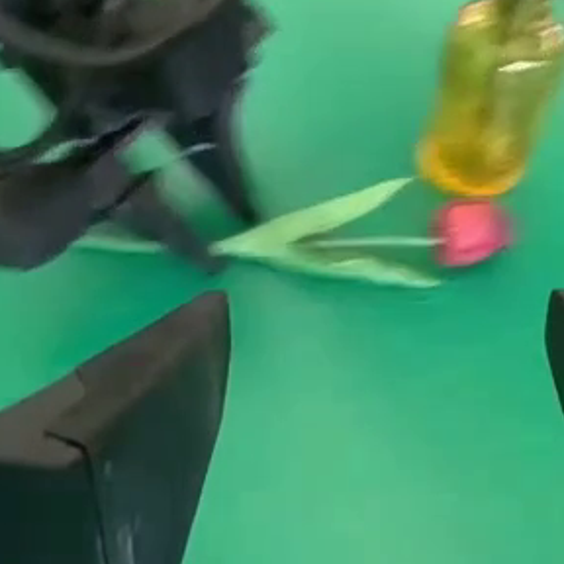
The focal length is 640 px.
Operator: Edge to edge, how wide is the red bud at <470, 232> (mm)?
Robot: 39 mm
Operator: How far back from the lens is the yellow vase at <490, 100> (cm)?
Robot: 33.0 cm
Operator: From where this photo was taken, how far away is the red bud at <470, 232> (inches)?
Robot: 13.1 in
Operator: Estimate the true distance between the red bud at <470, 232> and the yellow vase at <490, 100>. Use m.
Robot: 0.069 m
